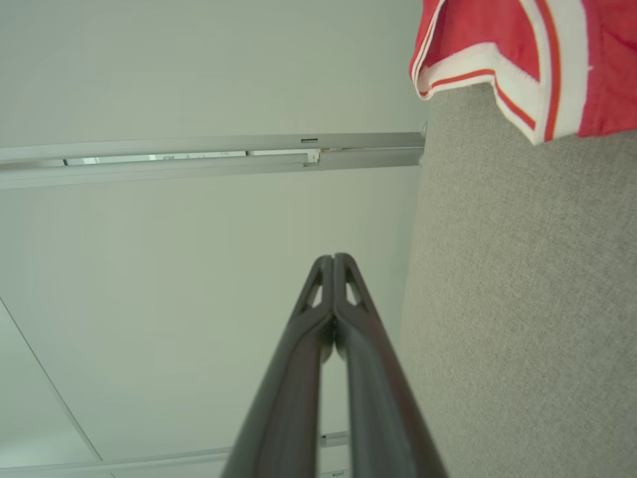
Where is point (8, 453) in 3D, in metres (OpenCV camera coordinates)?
(-0.840, 0.581, 0.839)

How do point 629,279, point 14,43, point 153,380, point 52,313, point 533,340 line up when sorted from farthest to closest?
1. point 153,380
2. point 52,313
3. point 14,43
4. point 533,340
5. point 629,279

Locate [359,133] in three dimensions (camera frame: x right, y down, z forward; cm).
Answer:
(7.8, -20.3, 62.2)

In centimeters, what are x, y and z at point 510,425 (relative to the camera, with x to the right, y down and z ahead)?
(14.4, 14.0, 23.8)

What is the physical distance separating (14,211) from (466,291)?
2.461ft

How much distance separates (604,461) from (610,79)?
190mm

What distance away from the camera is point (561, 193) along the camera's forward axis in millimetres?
182

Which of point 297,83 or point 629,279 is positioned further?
point 297,83

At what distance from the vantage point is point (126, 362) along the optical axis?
740 millimetres

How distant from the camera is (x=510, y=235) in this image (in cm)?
22.8

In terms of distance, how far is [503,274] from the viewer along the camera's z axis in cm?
23.7

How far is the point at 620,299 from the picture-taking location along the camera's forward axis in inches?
5.95

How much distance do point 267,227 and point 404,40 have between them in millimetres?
419

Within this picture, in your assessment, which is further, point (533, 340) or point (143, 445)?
point (143, 445)

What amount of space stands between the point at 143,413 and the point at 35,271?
0.44m

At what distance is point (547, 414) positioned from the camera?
20.0 centimetres

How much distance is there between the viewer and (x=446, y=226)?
1.064 ft

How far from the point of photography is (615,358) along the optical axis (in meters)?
0.15

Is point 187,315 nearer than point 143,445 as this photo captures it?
Yes

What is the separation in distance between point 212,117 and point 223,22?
0.15 metres

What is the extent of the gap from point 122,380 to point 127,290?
0.852ft

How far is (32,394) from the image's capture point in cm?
75.8

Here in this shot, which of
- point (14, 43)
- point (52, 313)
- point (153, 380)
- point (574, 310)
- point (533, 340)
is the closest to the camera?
point (574, 310)
